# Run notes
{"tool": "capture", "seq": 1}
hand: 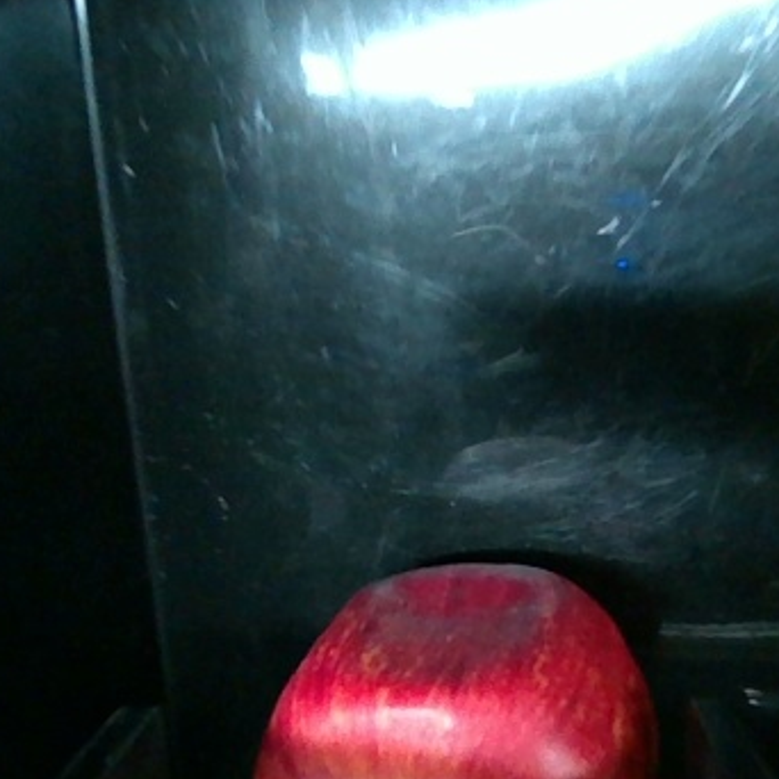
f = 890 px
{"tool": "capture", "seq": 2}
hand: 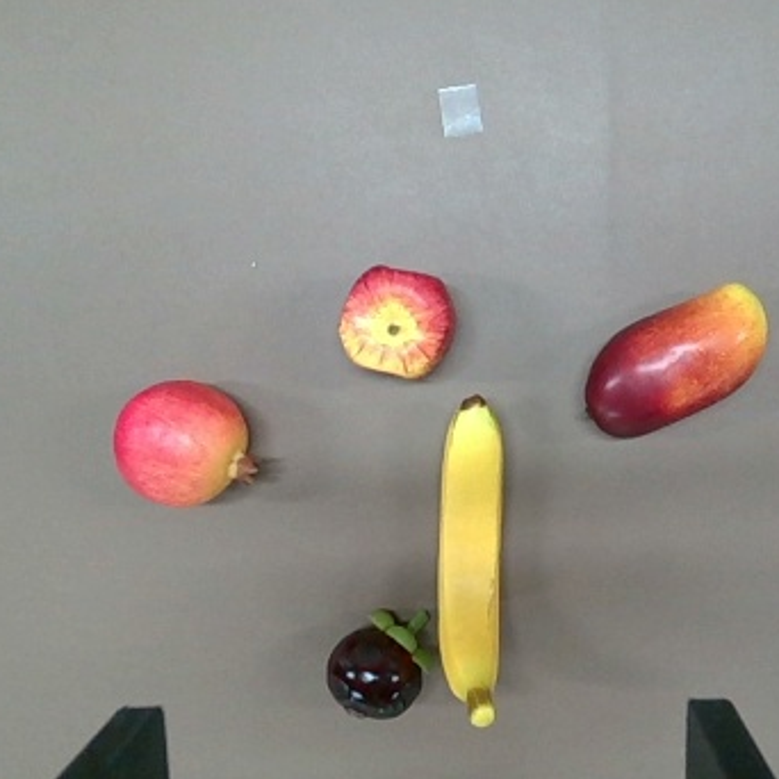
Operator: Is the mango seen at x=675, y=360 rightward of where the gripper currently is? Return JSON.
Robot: {"result": true}
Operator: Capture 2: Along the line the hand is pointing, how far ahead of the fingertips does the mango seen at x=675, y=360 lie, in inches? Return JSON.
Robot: {"result_in": 13.7}
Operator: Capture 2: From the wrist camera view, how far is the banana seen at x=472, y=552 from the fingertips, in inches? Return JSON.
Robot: {"result_in": 15.0}
